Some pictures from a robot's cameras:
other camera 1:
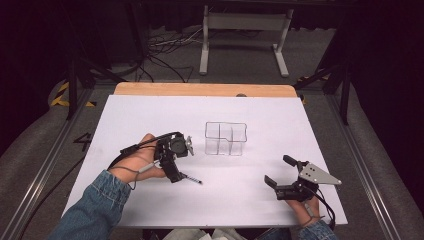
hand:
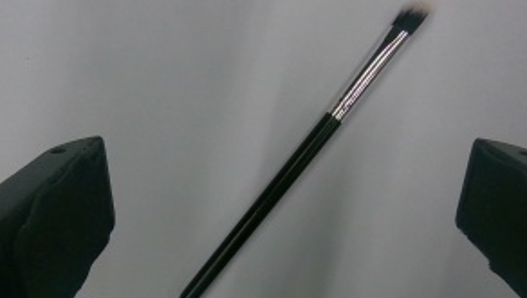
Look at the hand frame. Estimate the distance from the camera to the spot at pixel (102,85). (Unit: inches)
6.4
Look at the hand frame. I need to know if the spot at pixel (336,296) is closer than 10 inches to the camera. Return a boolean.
True
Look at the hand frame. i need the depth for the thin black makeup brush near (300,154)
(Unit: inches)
6.1
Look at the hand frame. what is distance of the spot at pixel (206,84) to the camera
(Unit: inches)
6.3
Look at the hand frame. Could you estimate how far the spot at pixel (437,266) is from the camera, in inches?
6.2
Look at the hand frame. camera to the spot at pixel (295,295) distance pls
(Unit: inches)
6.4
